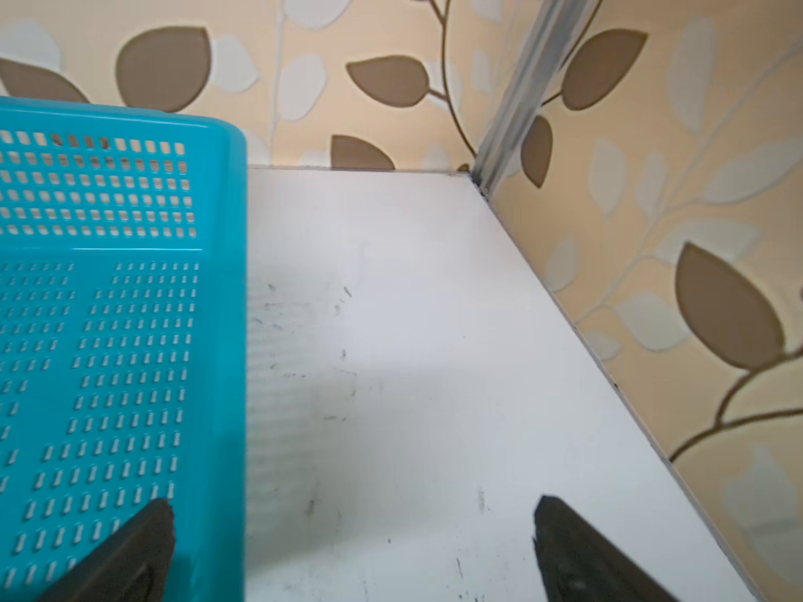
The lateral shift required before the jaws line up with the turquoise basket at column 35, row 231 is 0.26 m left.
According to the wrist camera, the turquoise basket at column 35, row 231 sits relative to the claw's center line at 0.01 m up.
